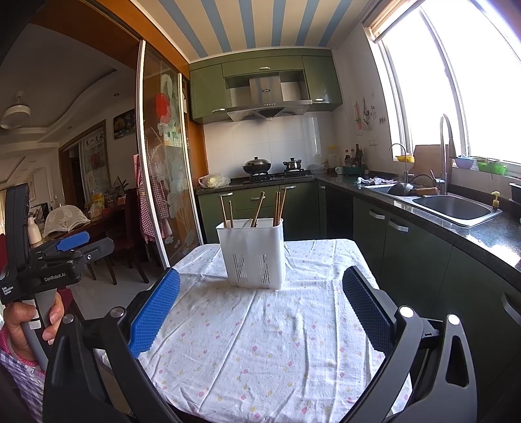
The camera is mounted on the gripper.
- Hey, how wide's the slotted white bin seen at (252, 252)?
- around 6 in
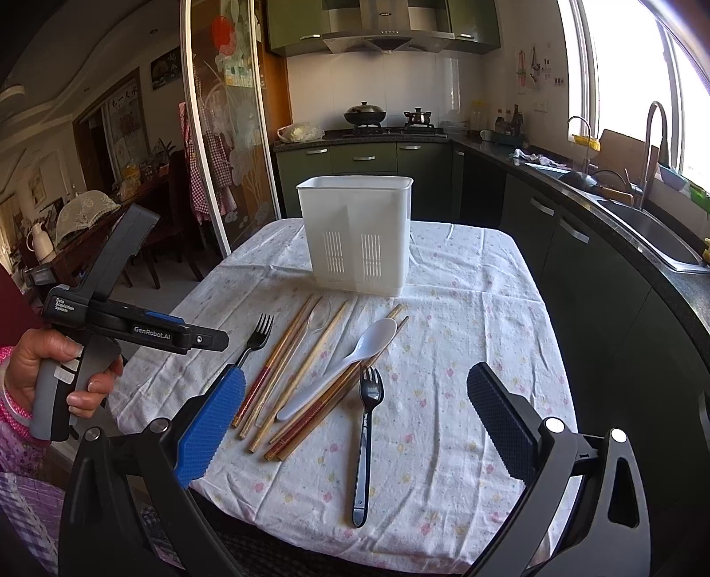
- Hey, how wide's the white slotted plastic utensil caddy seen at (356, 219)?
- around 5 in
